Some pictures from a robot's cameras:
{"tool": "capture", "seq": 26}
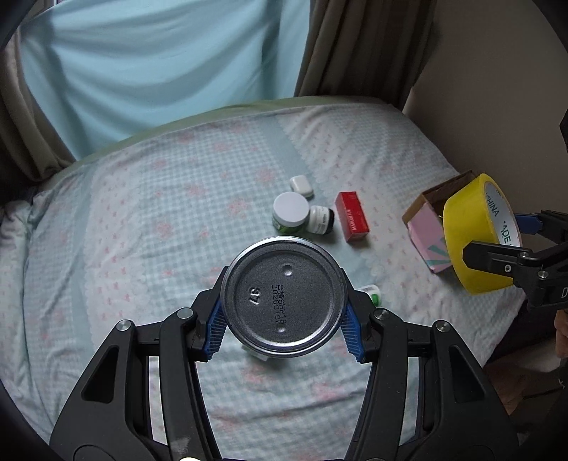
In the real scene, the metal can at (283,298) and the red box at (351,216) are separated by 37.7 cm, point to point.
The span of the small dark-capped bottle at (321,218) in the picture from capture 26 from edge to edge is 5.0 cm.
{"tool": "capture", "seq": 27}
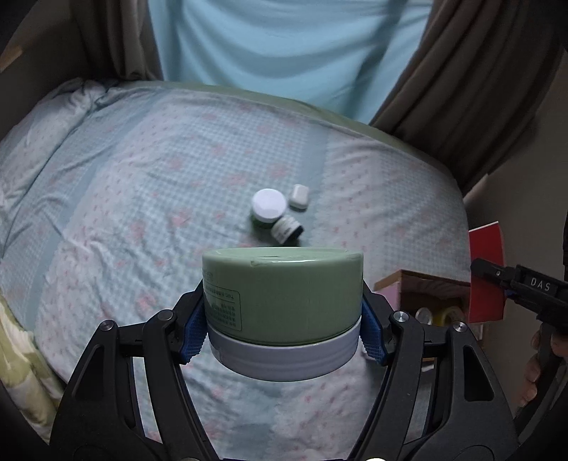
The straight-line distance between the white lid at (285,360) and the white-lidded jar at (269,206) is 37.9 cm.
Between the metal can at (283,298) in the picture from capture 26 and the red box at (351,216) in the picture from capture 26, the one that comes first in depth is the metal can.
